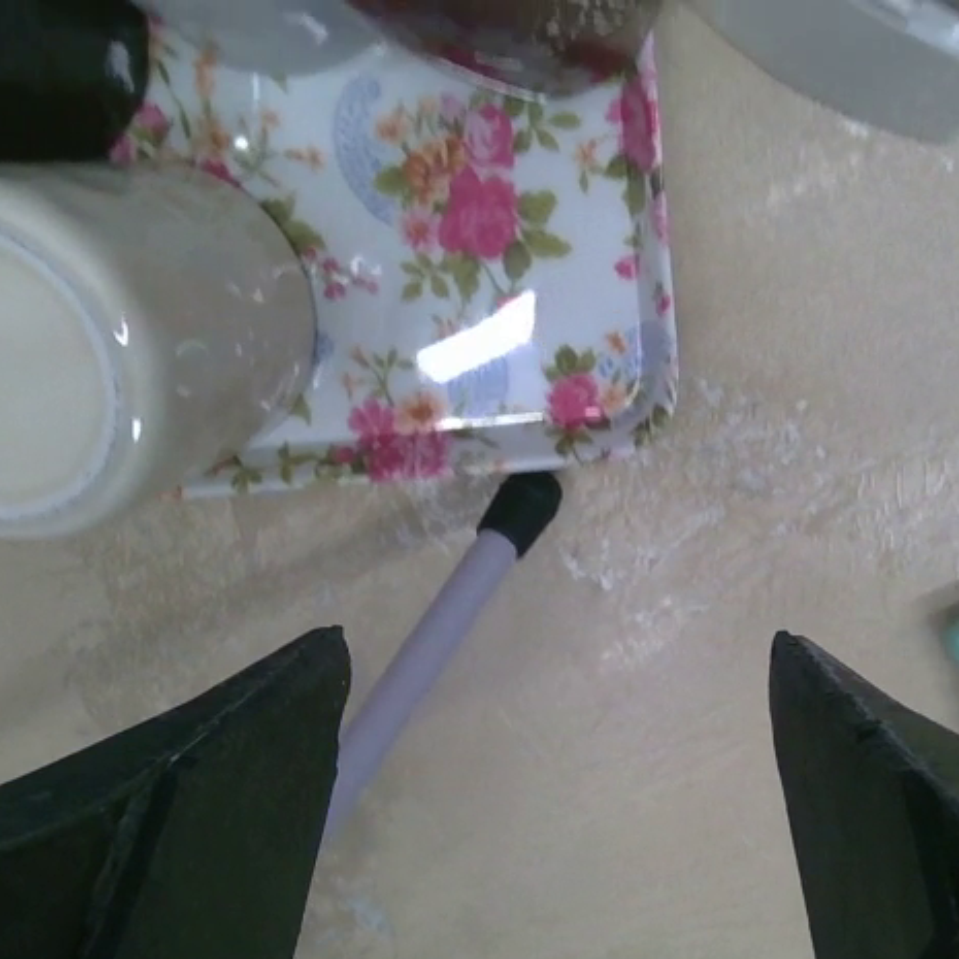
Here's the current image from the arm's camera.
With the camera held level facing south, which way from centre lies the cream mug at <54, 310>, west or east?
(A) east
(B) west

A

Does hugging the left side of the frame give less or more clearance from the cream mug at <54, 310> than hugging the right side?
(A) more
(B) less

B

